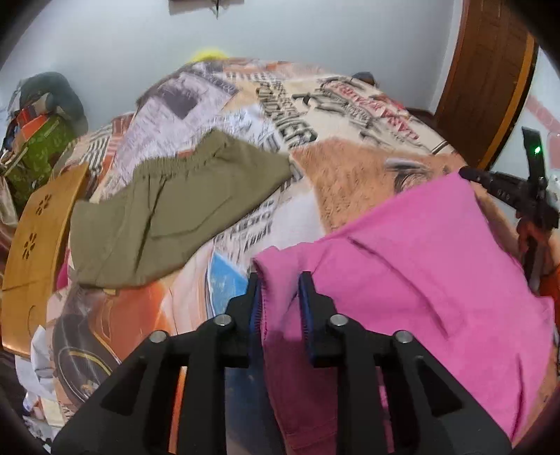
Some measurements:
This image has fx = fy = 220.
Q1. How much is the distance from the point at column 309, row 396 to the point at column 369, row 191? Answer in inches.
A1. Approx. 7.2in

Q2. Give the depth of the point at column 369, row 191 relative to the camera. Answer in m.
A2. Approx. 0.199m

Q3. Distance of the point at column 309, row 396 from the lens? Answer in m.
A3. Approx. 0.084m

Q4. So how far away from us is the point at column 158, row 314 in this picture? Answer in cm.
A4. Approx. 16.6cm

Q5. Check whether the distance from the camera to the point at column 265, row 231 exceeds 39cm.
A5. No

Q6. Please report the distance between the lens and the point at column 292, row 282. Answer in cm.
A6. Approx. 11.5cm

